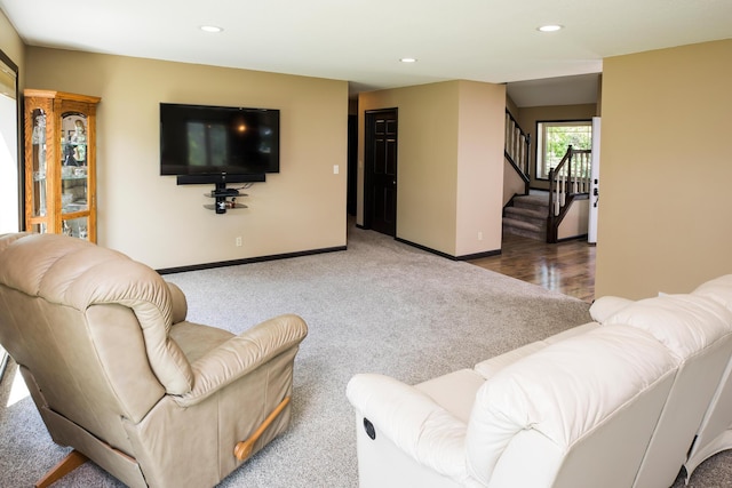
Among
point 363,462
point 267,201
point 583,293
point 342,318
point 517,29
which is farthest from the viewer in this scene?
point 267,201

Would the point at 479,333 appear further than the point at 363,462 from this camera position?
Yes

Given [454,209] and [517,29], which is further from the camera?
[454,209]

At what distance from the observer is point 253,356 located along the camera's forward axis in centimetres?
208

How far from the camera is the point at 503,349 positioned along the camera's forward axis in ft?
12.2

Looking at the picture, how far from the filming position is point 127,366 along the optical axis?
5.39ft

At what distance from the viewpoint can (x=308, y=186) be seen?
669cm

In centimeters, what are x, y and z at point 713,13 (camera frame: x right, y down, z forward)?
(215, -143, 309)

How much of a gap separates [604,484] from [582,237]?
7.82 m

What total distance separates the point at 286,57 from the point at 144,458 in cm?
420

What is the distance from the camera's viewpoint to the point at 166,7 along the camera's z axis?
3.28 metres

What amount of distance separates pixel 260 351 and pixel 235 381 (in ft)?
0.51

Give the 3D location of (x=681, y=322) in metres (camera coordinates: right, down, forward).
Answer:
(0.96, 0.24, 1.51)

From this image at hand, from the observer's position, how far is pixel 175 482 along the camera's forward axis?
1891 millimetres

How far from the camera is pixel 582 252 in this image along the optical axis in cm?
743

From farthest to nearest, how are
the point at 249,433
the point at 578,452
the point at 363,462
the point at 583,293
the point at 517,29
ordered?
the point at 583,293 > the point at 517,29 > the point at 249,433 > the point at 363,462 > the point at 578,452

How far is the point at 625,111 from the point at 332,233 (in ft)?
12.9

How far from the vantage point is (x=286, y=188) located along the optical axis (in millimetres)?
6492

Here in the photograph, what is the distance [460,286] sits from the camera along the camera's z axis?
214 inches

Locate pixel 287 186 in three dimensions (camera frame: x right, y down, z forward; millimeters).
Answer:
(-1023, -747, 6500)

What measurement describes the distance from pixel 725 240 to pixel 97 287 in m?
4.30

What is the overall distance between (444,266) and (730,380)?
173 inches

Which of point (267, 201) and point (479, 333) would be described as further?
point (267, 201)
